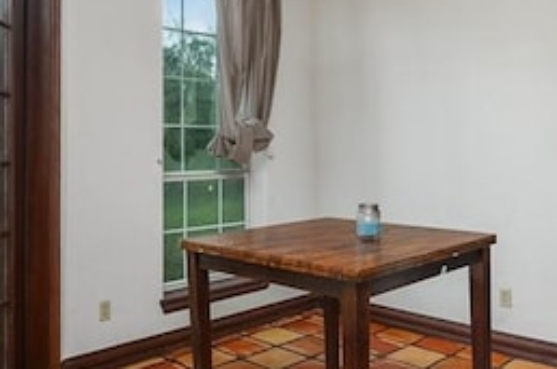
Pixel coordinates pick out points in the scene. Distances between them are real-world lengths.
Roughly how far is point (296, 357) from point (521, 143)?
5.86 ft

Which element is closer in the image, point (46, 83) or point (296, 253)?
point (296, 253)

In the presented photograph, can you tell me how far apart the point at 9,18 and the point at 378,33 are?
91.4 inches

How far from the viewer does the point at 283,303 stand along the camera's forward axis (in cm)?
440

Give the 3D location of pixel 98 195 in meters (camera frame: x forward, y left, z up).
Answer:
(3.39, 0.97, -0.05)

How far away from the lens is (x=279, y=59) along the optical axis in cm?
425

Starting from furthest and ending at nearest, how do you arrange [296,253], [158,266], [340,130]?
[340,130]
[158,266]
[296,253]

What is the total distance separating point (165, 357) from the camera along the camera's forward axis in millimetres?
3676

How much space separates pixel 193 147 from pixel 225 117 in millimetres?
292

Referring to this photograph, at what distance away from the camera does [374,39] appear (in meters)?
4.17

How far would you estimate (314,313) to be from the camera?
4.51 m

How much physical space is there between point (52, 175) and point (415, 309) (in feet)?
7.88

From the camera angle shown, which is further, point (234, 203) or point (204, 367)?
point (234, 203)

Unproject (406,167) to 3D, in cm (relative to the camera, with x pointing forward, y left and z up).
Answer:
(405, -85, 12)

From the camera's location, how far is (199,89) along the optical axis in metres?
4.02

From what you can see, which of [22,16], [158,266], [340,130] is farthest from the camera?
[340,130]

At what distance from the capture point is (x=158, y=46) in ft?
11.9

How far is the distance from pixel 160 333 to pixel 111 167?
3.37 ft

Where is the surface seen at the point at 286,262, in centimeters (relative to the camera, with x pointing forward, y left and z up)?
(203, -3, -25)

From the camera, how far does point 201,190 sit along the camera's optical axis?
13.4ft

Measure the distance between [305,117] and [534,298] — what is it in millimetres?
1978

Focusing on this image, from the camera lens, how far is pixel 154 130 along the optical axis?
11.9 ft
